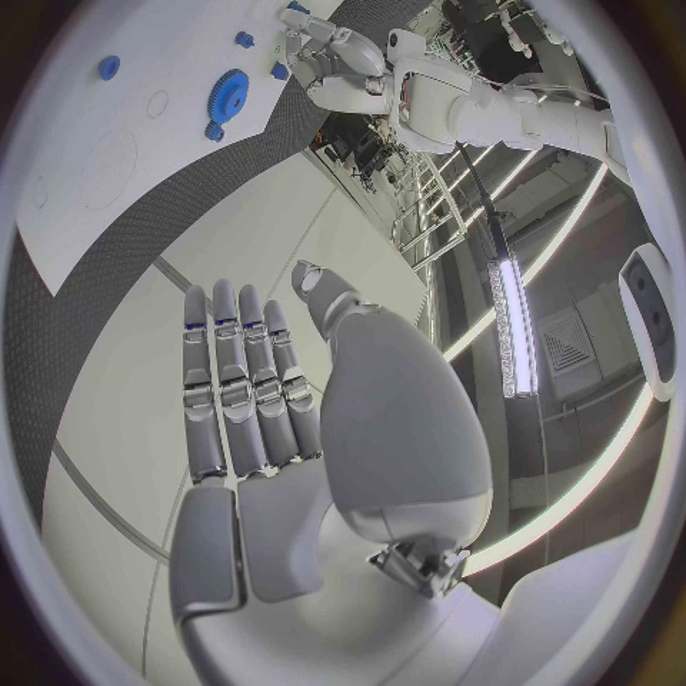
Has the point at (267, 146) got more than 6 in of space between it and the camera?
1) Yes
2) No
1
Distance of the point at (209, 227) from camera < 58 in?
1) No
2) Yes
2
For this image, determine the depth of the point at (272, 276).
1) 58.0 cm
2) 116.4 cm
2
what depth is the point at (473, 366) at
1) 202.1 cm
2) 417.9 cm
1
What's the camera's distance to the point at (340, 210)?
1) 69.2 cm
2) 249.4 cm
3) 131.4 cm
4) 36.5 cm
3
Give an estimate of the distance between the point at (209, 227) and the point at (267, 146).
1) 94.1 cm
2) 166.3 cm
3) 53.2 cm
1
